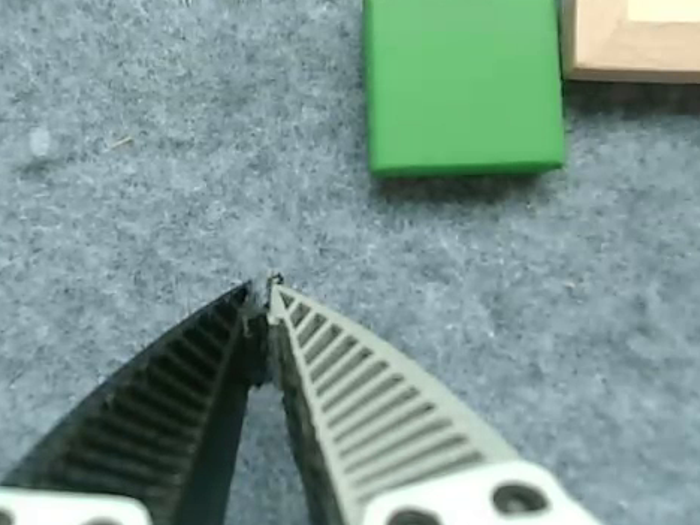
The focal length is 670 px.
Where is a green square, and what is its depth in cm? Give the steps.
Position in the image: (465, 81)
Opposite edges: (364, 85), (562, 76)
Size in the image = sqrt((562 - 364)**2 + (85 - 76)**2) = 198 px
Actual size ~ 3.6 cm
Depth = focal length * actual size / size in the image = 670 * 3.6 / 198 = 12.2 cm
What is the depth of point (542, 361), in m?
0.13
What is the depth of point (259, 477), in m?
0.13
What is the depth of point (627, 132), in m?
0.13
